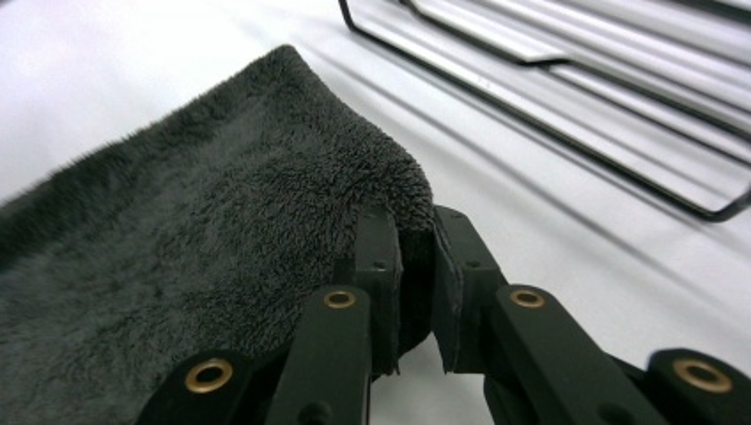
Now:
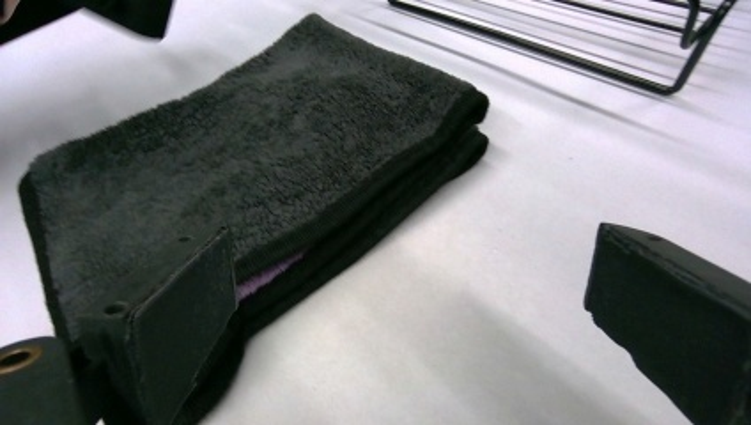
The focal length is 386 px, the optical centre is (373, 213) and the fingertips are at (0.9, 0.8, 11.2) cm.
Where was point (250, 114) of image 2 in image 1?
[166, 215]
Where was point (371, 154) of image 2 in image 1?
[291, 309]
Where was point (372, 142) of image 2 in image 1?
[296, 286]
